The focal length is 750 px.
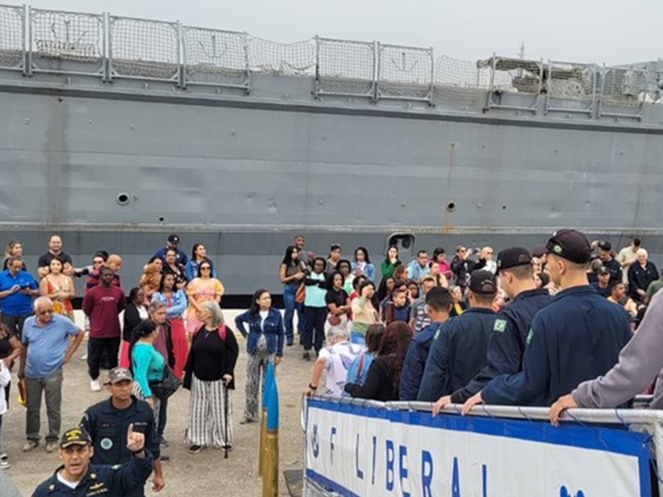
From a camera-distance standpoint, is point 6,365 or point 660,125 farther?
point 660,125

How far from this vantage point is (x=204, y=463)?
25.7 feet

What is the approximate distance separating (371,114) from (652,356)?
14.2 m

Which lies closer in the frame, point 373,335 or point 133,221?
point 373,335

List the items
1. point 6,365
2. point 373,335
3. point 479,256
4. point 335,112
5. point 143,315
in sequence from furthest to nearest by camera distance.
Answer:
1. point 335,112
2. point 479,256
3. point 143,315
4. point 6,365
5. point 373,335

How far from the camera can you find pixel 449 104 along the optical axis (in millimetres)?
17256

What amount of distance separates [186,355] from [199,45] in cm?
795

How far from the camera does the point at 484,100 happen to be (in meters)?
17.4

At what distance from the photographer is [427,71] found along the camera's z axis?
55.1 feet

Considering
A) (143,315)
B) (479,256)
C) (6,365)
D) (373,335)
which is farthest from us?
(479,256)

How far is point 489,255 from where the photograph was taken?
44.5 ft

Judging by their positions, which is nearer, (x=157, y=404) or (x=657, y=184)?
(x=157, y=404)

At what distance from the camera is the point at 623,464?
8.28ft

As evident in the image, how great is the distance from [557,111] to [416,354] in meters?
14.3

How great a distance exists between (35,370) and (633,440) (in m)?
6.71

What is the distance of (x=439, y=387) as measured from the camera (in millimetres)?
4657

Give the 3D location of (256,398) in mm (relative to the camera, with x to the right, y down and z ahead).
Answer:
(-905, 1813, 9083)

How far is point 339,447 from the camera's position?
5715 mm

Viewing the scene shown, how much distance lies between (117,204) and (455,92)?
7.90 meters

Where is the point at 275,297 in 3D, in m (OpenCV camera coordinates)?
(-1.24, 1.09, 16.77)

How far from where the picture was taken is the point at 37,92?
14546 millimetres

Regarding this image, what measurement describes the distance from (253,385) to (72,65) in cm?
871

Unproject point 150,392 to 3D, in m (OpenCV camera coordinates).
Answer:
(-1.78, 1.42, 7.49)
